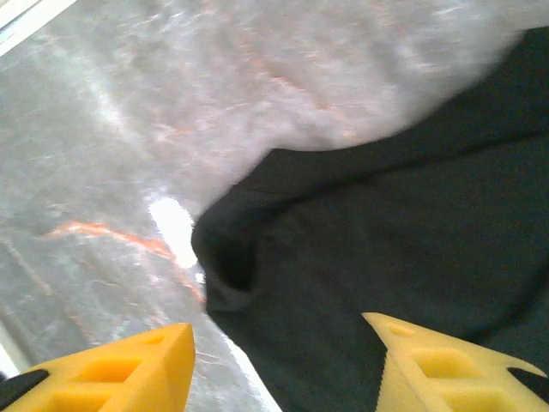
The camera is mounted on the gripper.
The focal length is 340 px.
Q: Say the depth of the spot at pixel (105, 80). Give it in centimeters. No need to be exact. Just the number.
A: 18
Q: Say the depth of the spot at pixel (342, 175). Give it in centimeters. No need to be exact. Just the number.
A: 17
Q: Say the depth of the large black cloth t-shirt @ (412, 223). Give it in centimeters. No need to be exact. Just the number.
A: 17
Q: Say the depth of the spot at pixel (230, 243). Give it in centimeters. No need to be exact. Just the number.
A: 18
Q: Say the depth of the spot at pixel (496, 33). Give it in centimeters. No need to be exact. Just the number.
A: 16
